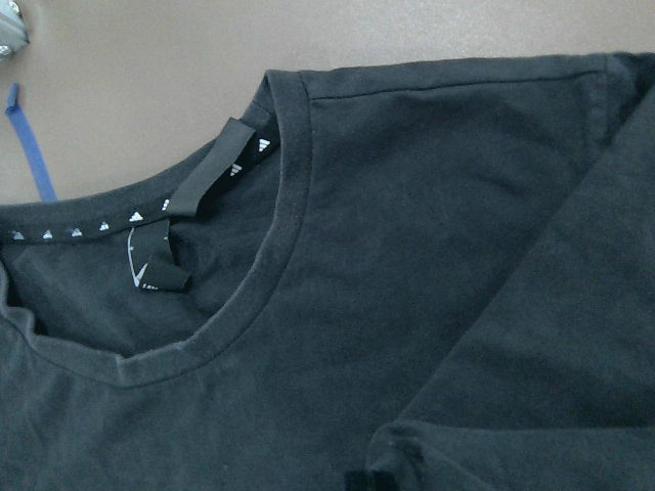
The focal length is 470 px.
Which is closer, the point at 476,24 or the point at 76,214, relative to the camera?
the point at 476,24

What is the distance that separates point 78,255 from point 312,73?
15.7 cm

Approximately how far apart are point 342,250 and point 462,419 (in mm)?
88

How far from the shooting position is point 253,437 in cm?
21.9

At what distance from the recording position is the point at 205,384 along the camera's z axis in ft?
0.74

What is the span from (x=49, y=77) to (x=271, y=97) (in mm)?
144

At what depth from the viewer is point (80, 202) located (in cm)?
25.4

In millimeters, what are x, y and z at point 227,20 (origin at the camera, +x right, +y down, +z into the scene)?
(-53, -118, 250)

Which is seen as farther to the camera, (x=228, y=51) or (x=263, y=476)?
(x=228, y=51)

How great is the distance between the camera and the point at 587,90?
0.638 ft

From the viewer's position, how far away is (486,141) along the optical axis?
0.21 metres

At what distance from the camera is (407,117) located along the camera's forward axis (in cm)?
21.2

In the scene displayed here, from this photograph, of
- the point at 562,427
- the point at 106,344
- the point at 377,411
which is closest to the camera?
the point at 562,427

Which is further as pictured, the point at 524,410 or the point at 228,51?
the point at 228,51

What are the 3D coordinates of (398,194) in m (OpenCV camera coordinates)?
(0.031, -0.022, 0.213)

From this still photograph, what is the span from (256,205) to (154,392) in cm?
10.5

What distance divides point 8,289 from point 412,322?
0.723ft

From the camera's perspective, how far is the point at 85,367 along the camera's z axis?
0.797 ft

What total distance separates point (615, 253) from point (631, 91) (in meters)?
0.07

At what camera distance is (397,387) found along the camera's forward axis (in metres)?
0.20

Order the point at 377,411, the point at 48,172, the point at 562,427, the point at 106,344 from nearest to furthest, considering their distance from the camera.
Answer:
1. the point at 562,427
2. the point at 377,411
3. the point at 106,344
4. the point at 48,172

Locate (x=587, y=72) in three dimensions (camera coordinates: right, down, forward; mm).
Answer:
(107, -71, 195)

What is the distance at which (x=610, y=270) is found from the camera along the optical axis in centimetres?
18.3
